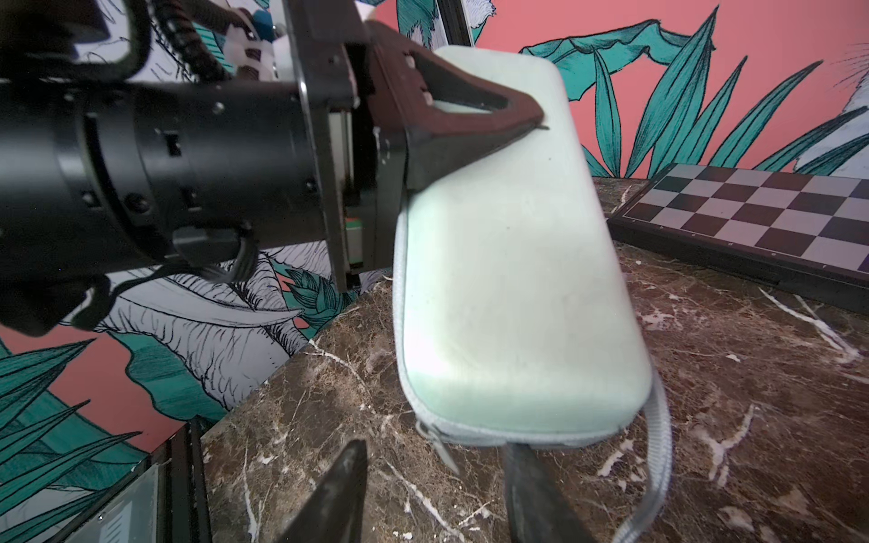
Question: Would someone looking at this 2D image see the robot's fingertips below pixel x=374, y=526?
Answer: no

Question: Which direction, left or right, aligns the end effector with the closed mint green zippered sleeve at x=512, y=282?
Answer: right

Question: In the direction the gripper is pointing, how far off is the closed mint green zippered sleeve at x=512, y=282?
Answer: 2.4 centimetres

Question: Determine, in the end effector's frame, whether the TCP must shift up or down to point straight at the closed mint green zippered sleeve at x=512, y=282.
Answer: up

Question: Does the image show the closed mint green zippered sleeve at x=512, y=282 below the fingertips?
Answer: no

